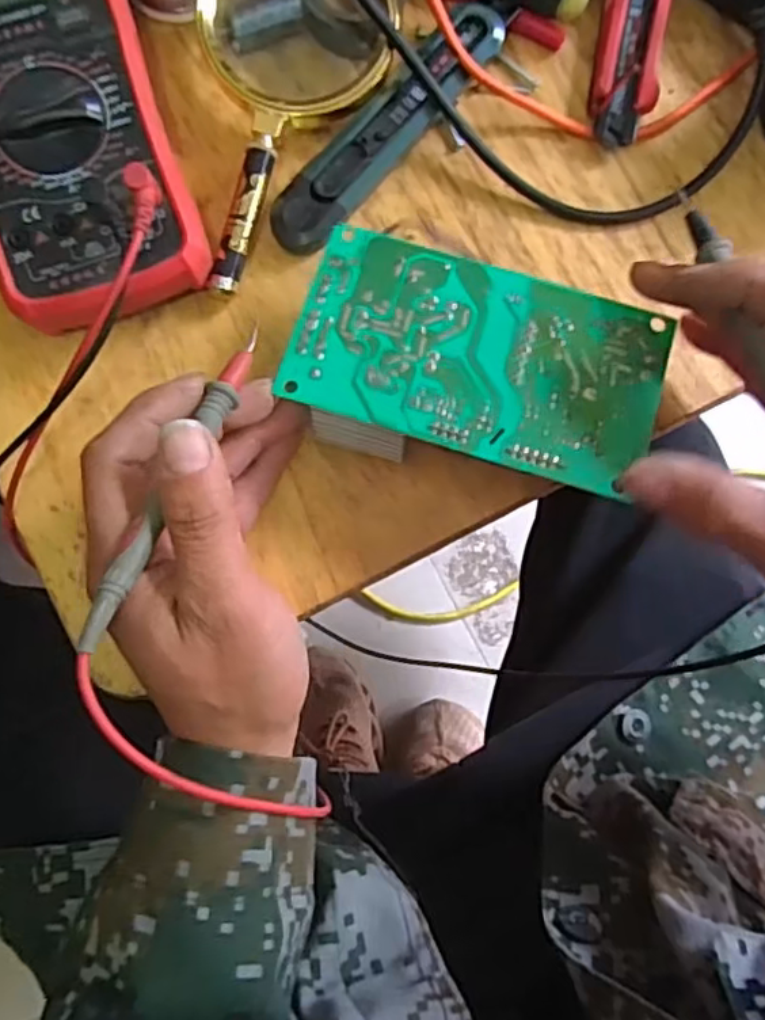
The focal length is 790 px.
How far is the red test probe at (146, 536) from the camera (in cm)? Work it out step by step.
Opposite edges: (254, 333), (81, 655)
Real span across the line of sight ≈ 13.1 cm
Apparent span = √((254 − 81)² + (655 − 333)²) = 366 px
Depth = focal length × real span / apparent span = 790 × 13.1 / 366 = 28.3 cm
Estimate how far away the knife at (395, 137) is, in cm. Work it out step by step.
Opposite edges: (497, 8), (279, 244)
Real span across the line of sight ≈ 15.2 cm
Apparent span = √((497 − 279)² + (244 − 8)²) = 321 px
Depth = focal length × real span / apparent span = 790 × 15.2 / 321 = 37.4 cm
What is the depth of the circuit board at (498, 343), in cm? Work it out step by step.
Opposite edges: (302, 308), (657, 413)
Real span across the line of sight ≈ 15.8 cm
Apparent span = √((657 − 302)² + (413 − 308)²) = 370 px
Depth = focal length × real span / apparent span = 790 × 15.8 / 370 = 33.7 cm
